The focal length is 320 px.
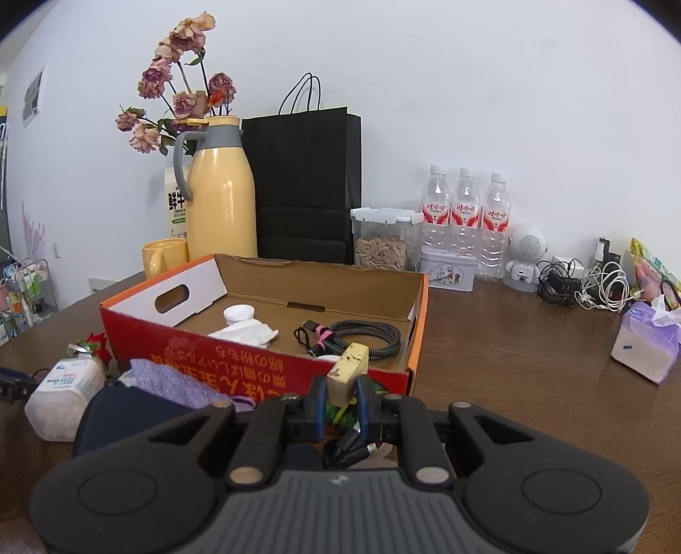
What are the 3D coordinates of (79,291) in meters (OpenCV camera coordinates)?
(-1.294, -0.081, 1.175)

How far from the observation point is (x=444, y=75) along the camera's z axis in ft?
1.675

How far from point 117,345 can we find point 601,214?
0.886m

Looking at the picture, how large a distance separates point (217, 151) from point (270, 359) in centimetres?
44.4

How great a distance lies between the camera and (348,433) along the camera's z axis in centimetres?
20.9

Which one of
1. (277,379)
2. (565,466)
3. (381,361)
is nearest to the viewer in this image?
(565,466)

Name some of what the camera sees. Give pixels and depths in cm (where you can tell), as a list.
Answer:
- red cardboard box (256, 357): 22.0 cm
- coiled braided cable (365, 336)
- purple pouch (170, 379): 19.5 cm
- crumpled tissue (249, 332): 35.5 cm
- small tan block (349, 367): 13.9 cm
- white cap (238, 315): 39.0 cm

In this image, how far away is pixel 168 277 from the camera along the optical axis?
37.6 centimetres

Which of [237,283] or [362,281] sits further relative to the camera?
[237,283]

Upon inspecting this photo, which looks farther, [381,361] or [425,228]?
[425,228]

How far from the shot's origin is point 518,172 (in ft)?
1.784

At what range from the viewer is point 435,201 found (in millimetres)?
586

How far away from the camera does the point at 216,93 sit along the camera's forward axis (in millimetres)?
447

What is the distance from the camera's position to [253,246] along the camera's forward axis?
0.585 meters

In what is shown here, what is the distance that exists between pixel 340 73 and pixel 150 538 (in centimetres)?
77.7

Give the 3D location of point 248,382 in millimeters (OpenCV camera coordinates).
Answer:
(-71, 58, 234)

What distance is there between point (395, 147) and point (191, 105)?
0.434m

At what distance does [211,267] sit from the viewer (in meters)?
0.461
